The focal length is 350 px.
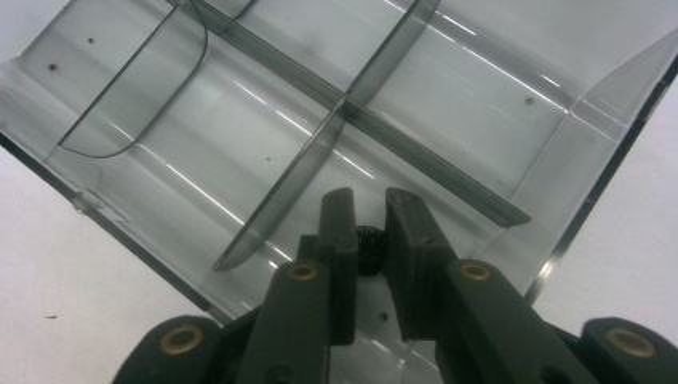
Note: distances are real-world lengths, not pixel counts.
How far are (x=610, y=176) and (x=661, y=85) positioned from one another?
2.4 centimetres

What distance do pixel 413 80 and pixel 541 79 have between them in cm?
4.5

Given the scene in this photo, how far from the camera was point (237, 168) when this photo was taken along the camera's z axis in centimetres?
12.2

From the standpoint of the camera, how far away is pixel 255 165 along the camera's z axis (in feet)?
0.399

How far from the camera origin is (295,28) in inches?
5.03

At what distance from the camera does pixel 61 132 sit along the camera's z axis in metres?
0.127

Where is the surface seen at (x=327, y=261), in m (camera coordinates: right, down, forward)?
(-0.002, 0.014, 0.071)

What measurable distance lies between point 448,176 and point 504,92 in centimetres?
4.1

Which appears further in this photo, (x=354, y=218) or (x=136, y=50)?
(x=136, y=50)

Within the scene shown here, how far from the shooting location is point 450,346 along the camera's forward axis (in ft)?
0.222

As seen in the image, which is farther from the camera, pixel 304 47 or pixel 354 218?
pixel 304 47

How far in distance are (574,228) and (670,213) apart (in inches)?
2.98

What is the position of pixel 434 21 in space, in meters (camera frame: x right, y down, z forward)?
(0.035, -0.062, 0.126)

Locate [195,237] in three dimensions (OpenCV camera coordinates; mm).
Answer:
(-49, 16, 119)

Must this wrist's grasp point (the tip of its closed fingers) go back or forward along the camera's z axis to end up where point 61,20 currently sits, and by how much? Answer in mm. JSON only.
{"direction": "forward", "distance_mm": 21}

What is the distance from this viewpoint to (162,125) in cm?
12.5

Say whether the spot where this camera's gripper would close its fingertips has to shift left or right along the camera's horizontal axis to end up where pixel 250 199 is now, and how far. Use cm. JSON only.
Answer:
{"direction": "left", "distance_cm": 3.9}

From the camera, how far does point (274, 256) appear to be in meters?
0.117

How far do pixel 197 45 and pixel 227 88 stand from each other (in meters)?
0.018

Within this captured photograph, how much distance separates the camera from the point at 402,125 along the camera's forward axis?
120mm

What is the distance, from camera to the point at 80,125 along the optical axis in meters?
0.127

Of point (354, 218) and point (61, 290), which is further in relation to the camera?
point (61, 290)

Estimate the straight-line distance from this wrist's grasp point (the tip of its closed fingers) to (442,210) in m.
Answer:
0.026

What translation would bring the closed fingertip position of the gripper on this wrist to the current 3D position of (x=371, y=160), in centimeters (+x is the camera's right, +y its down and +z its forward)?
(0.3, -1.7, 0.7)

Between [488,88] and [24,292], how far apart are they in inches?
6.92
